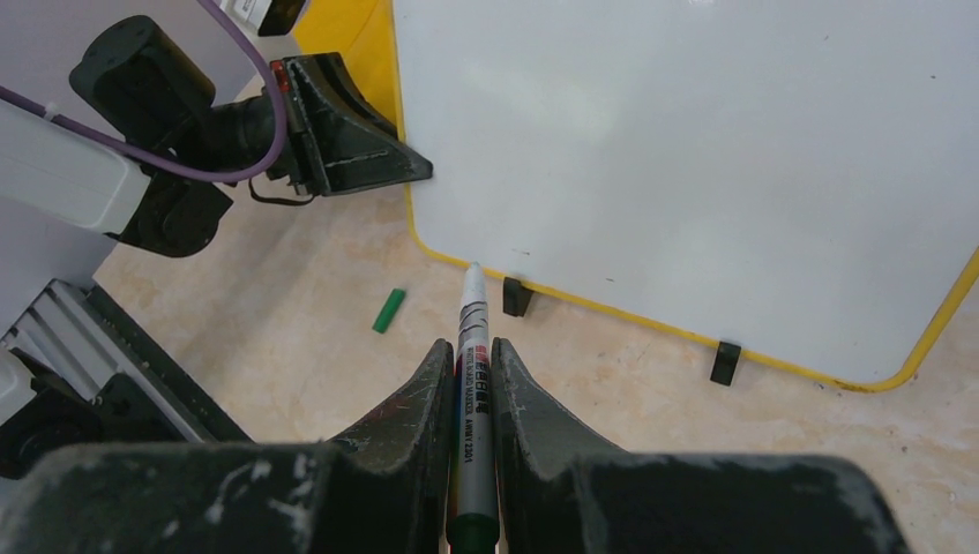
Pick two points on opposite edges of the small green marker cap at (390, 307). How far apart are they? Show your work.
Physical size ≈ 4.3 cm
Endpoints: (377, 332), (401, 288)
Size in the image = √((401 - 377)² + (332 - 288)²) = 50 px
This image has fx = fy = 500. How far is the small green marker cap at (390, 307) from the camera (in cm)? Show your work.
Depth = focal length · physical size / size in the image = 500 · 4.3 / 50 = 43.0 cm
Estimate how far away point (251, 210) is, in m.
0.557
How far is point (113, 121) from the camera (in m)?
0.336
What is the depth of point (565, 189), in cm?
32.8
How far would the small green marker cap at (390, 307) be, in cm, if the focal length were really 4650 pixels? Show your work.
Depth = focal length · physical size / size in the image = 4650 · 4.3 / 50 = 399.9 cm
